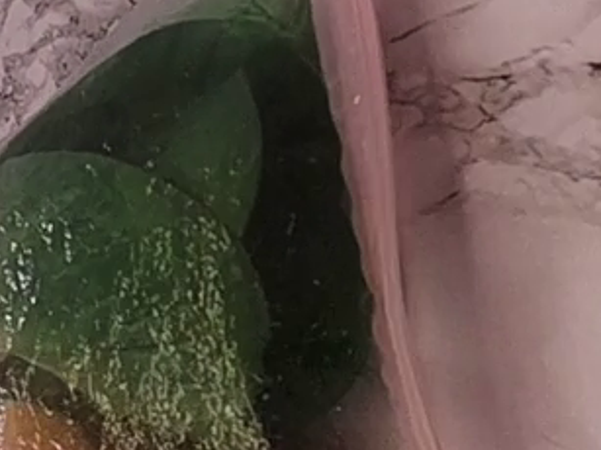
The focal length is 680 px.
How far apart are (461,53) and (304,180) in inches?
1.99

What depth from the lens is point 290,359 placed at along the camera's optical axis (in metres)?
0.15

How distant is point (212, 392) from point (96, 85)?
8.8 centimetres

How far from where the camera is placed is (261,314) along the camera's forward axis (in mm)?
150

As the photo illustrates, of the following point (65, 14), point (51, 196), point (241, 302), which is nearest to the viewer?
point (241, 302)

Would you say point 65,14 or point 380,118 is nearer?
point 380,118

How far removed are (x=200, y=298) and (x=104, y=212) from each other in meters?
0.03

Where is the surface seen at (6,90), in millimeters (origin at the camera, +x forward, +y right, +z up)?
(333, -157, 70)

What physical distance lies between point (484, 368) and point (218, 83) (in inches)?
3.72

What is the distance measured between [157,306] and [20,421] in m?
0.07

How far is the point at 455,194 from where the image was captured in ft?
0.53

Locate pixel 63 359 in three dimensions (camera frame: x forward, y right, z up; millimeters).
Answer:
(172, -64, -36)

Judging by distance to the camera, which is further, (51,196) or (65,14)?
(65,14)

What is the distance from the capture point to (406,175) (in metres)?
0.17

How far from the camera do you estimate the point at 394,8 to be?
0.564 feet

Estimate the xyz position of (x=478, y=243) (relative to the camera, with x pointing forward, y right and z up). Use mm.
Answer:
(158, 43, -5)

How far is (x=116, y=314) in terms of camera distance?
0.16m

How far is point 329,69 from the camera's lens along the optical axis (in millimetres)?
162

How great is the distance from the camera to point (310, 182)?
0.15m

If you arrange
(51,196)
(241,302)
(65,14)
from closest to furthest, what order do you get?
(241,302)
(51,196)
(65,14)

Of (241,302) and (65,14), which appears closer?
(241,302)

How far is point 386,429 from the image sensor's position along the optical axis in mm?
166

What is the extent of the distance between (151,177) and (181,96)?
0.069 ft
